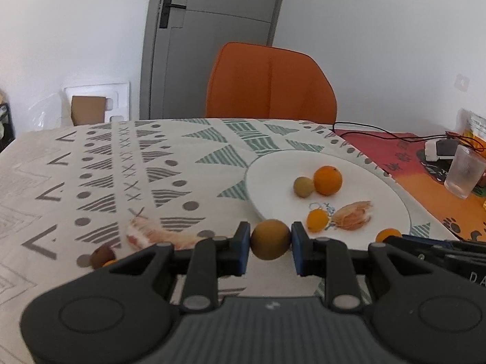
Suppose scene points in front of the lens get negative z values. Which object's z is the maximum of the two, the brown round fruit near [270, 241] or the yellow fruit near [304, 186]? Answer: the brown round fruit
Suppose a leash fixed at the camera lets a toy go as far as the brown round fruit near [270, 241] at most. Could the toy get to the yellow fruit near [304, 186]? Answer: no
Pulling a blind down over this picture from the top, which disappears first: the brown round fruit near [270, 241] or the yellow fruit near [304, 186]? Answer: the yellow fruit
